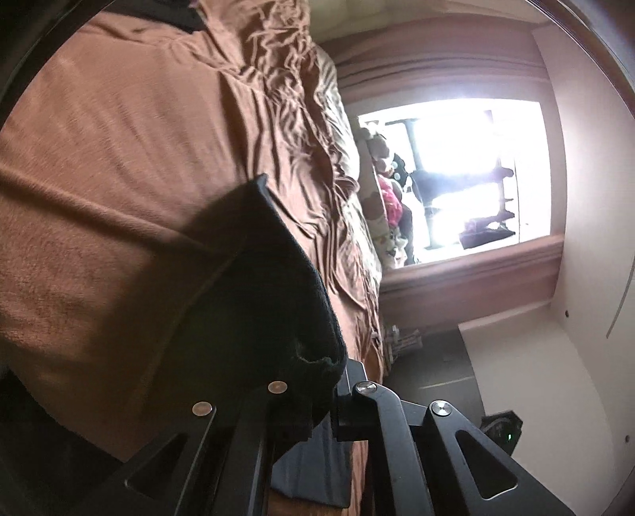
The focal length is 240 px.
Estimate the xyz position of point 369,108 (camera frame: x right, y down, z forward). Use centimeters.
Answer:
(33.2, -109.1, 132.2)

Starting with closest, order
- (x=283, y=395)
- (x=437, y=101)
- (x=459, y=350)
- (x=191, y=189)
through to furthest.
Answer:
1. (x=283, y=395)
2. (x=191, y=189)
3. (x=437, y=101)
4. (x=459, y=350)

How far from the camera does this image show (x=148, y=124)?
0.482ft

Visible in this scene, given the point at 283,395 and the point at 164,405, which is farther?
the point at 164,405

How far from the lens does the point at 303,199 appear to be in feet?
1.93

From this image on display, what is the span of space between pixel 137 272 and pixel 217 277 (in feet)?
0.27

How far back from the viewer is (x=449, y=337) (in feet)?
6.52

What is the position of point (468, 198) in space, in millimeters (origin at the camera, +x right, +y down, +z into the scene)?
(1468, -746, 1999)

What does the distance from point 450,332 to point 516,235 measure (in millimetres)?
1249

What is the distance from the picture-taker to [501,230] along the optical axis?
6.084 ft

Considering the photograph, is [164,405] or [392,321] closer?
[164,405]

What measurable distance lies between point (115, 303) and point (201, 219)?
126 millimetres

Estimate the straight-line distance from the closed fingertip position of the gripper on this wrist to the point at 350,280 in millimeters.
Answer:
686

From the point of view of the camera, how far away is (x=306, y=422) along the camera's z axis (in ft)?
0.22

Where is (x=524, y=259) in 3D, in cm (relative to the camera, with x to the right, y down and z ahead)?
(172.7, -12.9, 151.9)

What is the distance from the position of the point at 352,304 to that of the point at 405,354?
1.49 m

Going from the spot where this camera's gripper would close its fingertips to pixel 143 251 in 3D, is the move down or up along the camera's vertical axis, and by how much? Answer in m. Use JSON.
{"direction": "up", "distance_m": 0.052}

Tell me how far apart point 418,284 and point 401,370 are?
73.9cm

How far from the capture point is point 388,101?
4.170ft

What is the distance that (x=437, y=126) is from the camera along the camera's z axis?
5.991 ft

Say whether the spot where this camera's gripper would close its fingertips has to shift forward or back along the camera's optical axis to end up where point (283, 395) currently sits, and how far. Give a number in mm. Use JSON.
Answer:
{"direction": "back", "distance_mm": 53}

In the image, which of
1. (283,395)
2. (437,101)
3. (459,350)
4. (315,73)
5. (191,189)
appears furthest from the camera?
(459,350)

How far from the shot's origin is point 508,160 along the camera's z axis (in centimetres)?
173.5

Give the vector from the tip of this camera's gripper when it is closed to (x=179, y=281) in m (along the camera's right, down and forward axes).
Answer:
(-0.110, -0.030, 0.042)

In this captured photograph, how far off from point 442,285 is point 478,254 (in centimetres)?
40.4

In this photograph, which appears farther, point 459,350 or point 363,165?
point 459,350

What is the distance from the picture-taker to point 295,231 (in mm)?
487
